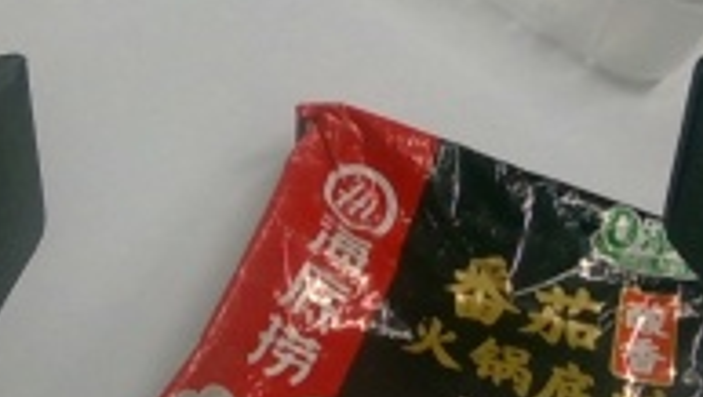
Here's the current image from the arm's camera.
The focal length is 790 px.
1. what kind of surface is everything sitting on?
A plain, smooth, light grey or off-white surface.
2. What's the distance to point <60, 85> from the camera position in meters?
Around 0.306 meters
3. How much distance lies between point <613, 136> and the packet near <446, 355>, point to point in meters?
Around 0.143 meters
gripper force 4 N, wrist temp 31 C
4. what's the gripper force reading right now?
4 N
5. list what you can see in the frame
A shiny packet with Chinese text, a pale translucent object at the top right, and dark gripper fingers at the left and right edges.
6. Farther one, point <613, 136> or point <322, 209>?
Point <613, 136>
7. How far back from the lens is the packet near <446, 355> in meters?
Around 0.243 meters
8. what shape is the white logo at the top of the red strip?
round, a circle outline
